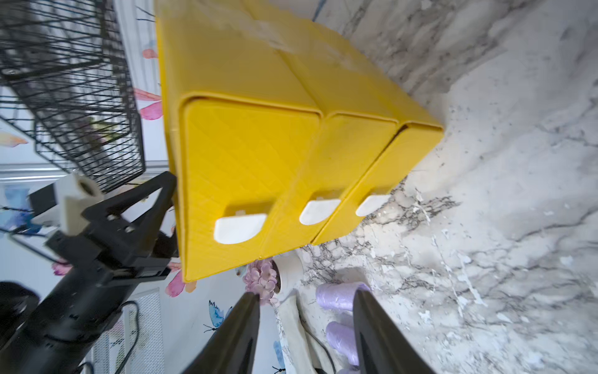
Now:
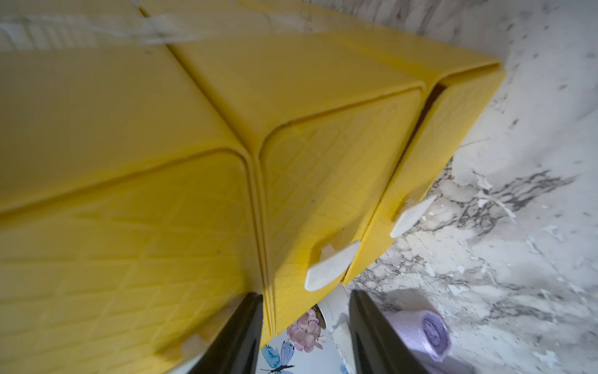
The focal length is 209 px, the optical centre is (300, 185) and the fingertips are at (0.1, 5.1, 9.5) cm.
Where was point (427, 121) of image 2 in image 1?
[395, 142]
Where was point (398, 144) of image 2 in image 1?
[378, 148]
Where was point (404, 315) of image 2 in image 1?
[344, 285]
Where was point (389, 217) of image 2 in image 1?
[358, 200]
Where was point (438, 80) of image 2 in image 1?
[405, 123]
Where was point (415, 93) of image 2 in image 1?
[392, 124]
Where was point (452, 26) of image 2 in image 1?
[426, 98]
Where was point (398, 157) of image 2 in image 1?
[376, 157]
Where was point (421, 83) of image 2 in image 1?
[397, 120]
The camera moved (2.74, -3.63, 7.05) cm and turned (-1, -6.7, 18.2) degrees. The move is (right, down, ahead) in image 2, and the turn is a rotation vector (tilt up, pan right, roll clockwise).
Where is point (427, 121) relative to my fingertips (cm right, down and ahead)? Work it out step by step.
Match in image 1: (395, 142)
Lens distortion: small, but non-square pixels can throw off triangulation
Depth by eye ≈ 9.1 cm
Right of the camera ≈ 5.5 cm
Down from the camera ≈ -2.6 cm
Offset = (right, down, depth) - fingertips = (5.5, -2.6, 9.1) - (0.1, 5.1, 9.5) = (5.4, -7.7, -0.4) cm
If I closed now, would that point be between the fingertips? no
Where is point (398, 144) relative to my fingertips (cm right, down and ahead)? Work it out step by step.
Match in image 1: (378, 148)
Lens distortion: small
Corrected for the turn = (378, 148) rotated by (1, 6.7, -18.2) degrees = (390, 115)
Disparity in y = 115 - 144 = -29 px
Pixels from centre = 115 - 185 = -70 px
Depth = (focal length * move down - pixels from centre * move ahead) / disparity = (209 * (-3.63) - (-70) * 7.05) / (-29) = (-758.67 - (-493.5)) / (-29) = -265.17 / (-29) = 9.1 cm
Right of the camera = (x - centre x) * depth / focal length = (398 - 300) * 9.1 / 209 = 4.3 cm
Down from the camera = (y - centre y) * depth / focal length = (144 - 185) * 9.1 / 209 = -1.8 cm
Offset = (right, down, depth) - fingertips = (4.3, -1.8, 9.1) - (0.1, 5.1, 9.5) = (4.2, -6.9, -0.4) cm
If I closed now, would that point be between the fingertips? no
